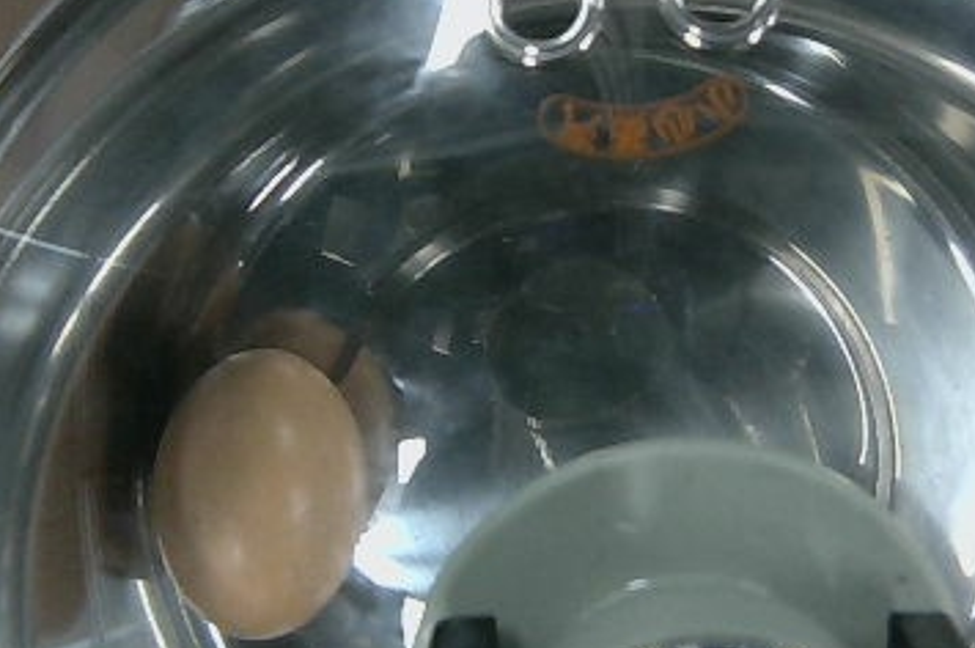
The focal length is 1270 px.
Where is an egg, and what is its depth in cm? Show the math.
Location: (256, 479)
Opposite edges: (259, 350), (259, 638)
Size in pixels = 638 - 350 = 288 px
Physical size ≈ 5.8 cm
Depth = focal length × physical size / size in pixels = 1270 × 5.8 / 288 = 25.6 cm
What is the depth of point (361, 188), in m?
0.254
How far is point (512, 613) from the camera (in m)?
0.150
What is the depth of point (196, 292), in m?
0.239
